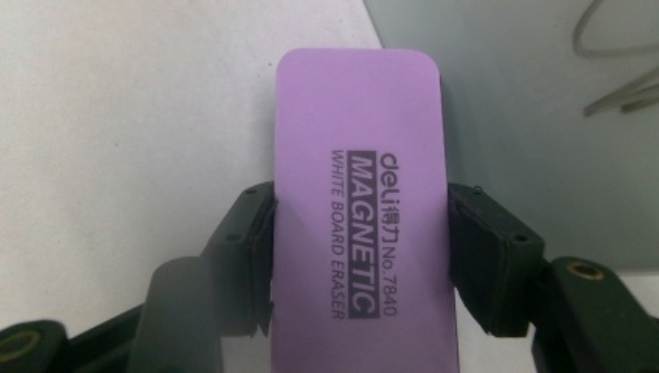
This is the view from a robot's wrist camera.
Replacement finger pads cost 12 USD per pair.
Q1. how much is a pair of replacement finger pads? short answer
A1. 12 USD per pair

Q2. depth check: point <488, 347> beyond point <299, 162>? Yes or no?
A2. Yes

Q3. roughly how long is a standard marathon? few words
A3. About 42.2 km

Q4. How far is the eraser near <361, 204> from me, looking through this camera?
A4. 8.2 centimeters

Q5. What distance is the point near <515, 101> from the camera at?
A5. 9.7 centimeters

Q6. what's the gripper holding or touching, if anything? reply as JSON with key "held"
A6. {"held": "purple whiteboard eraser"}

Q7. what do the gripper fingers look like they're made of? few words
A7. Black plastic or rubber

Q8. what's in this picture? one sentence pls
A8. A purple Deli magnetic whiteboard eraser sits between two black gripper fingers, over a pale surface with a grey area and some thin grey cable-like strands at the top right.

